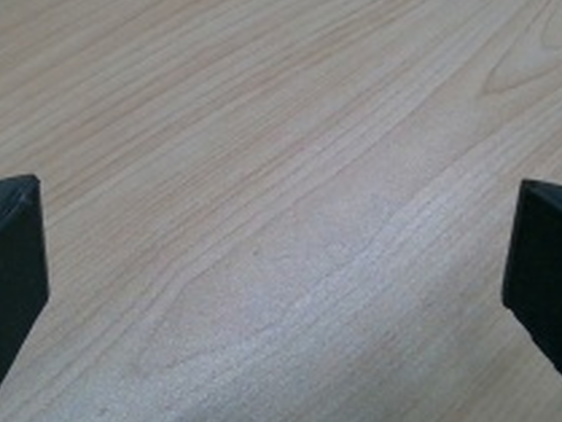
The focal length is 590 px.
Q1. I need the actual distance from the spot at pixel column 407, row 98 to the spot at pixel column 396, row 221, not the on-screen one.
A1. Somewhere around 4.8 cm.

Q2. farther from camera: the spot at pixel column 466, row 159 or the spot at pixel column 523, row 334?
A2. I think the spot at pixel column 466, row 159.

Q3. Can you tell me which is farther away, the spot at pixel column 396, row 221 or the spot at pixel column 41, row 79?
A3. the spot at pixel column 41, row 79

Q4. What distance separates the spot at pixel column 407, row 98 from the camera?
A4. The depth is 18.1 cm.

Q5. From where this photo was taken, how far away is the spot at pixel column 531, row 275?
A5. The depth is 9.7 cm.

Q6. What is the true 3D distance from the spot at pixel column 531, row 275 to the spot at pixel column 41, row 79?
A6. About 16.7 cm, straight-line.

Q7. Let me know whether the spot at pixel column 297, row 245 is farther from the camera than 10 cm.
A7. Yes.

